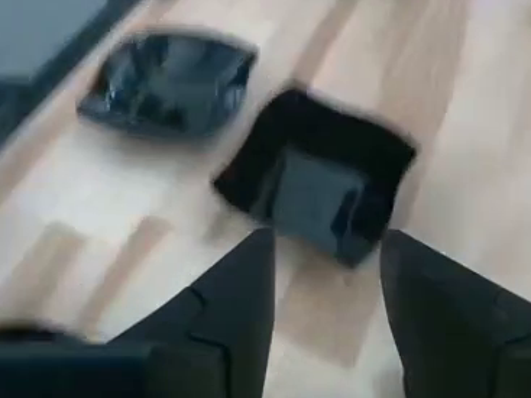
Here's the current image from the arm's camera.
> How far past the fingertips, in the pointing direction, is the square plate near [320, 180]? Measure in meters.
For the fingertips to be even with the square plate near [320, 180], the arm must advance 0.150 m.
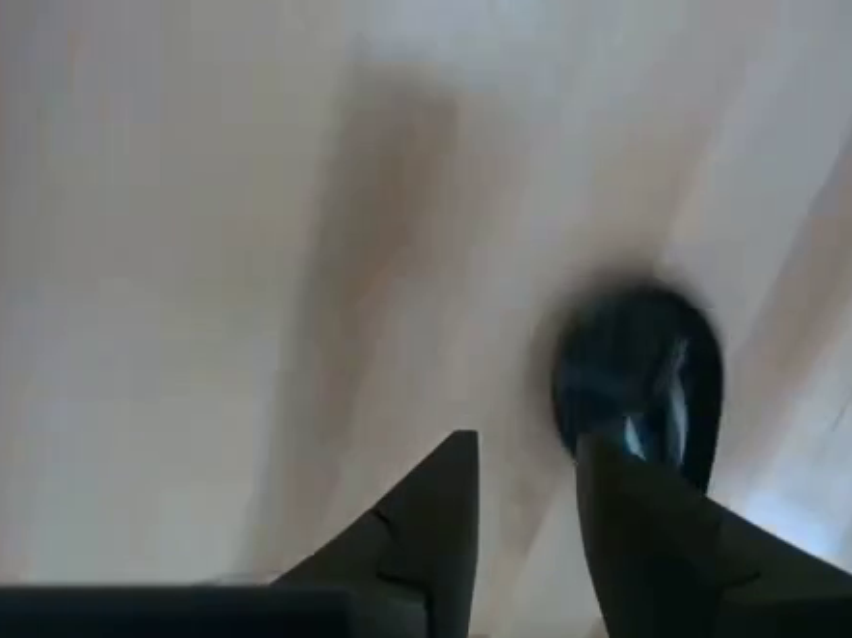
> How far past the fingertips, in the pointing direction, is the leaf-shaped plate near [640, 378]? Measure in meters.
For the fingertips to be even with the leaf-shaped plate near [640, 378], the arm must advance 0.046 m.
